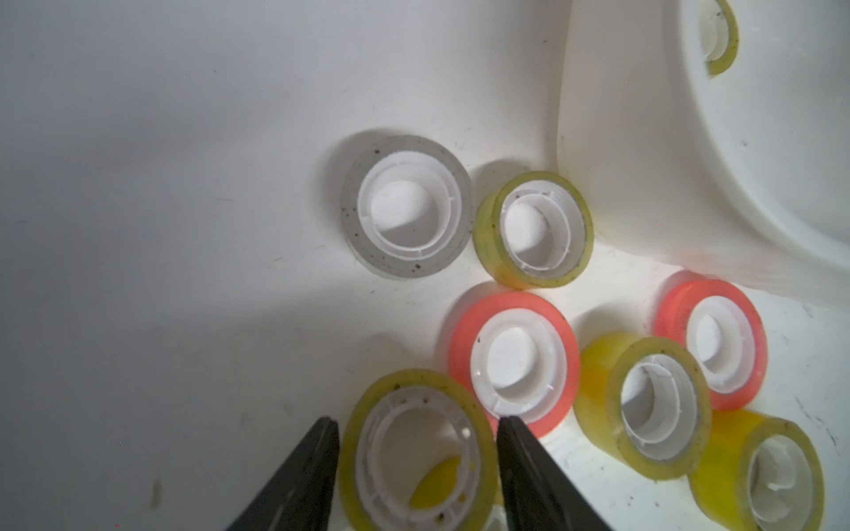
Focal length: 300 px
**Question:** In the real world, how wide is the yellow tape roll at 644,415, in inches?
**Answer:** about 2.0 in

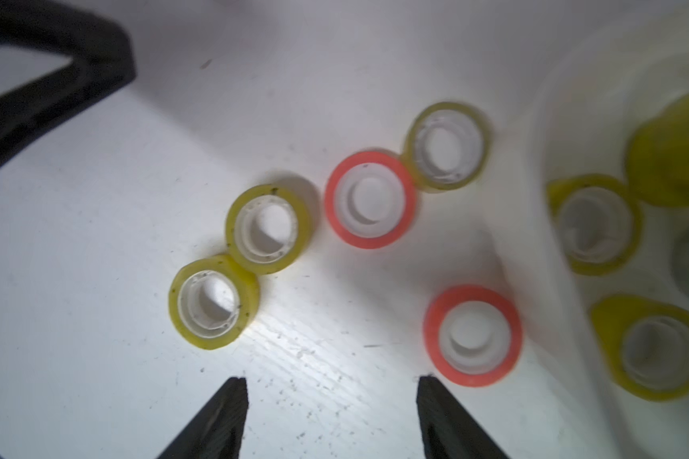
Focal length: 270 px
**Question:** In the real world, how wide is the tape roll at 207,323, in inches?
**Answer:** about 1.9 in

